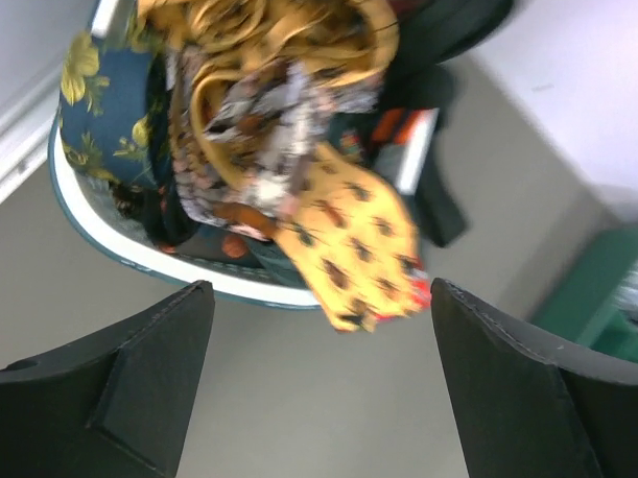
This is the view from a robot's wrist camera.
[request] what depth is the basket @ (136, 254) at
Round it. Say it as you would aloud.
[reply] Ten inches.
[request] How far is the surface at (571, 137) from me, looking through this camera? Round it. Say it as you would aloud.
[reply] Seventeen inches.
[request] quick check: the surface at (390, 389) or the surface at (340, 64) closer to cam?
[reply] The surface at (340, 64).
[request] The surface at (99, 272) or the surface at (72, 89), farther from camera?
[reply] The surface at (99, 272).
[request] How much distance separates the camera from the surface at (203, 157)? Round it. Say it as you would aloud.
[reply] Nine inches.
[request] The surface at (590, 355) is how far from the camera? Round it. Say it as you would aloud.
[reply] Three inches.
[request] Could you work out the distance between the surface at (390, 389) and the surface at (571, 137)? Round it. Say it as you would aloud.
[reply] Thirteen inches.
